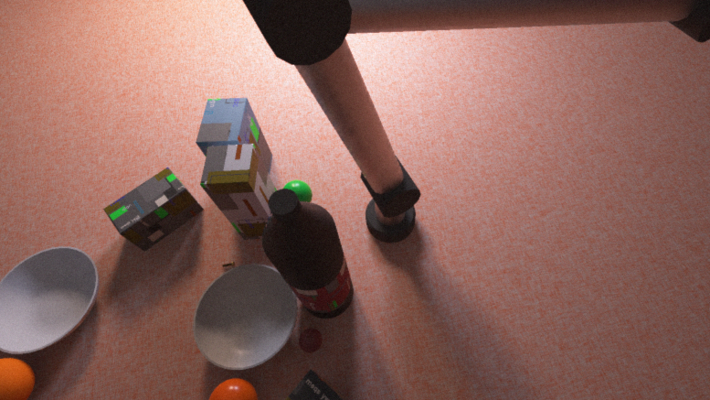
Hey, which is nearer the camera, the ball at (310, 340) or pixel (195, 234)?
The ball at (310, 340), I think.
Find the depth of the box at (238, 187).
The camera is 57.1cm from the box at (238, 187).
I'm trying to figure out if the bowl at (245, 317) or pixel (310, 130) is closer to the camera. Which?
The nearer one is the bowl at (245, 317).
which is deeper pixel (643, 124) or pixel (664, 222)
Pixel (643, 124), I'd say.
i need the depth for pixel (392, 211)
Its depth is about 60.4cm.
